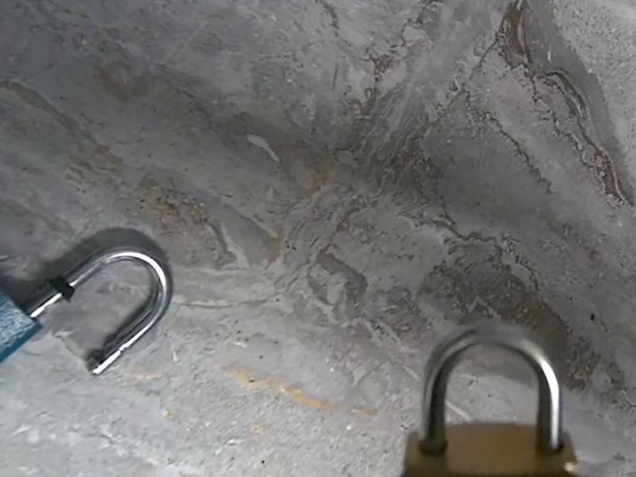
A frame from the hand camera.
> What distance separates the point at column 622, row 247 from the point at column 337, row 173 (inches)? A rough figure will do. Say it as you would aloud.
seven inches
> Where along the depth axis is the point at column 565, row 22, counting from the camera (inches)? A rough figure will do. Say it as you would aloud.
twelve inches
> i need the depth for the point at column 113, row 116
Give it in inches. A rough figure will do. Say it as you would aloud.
nine inches
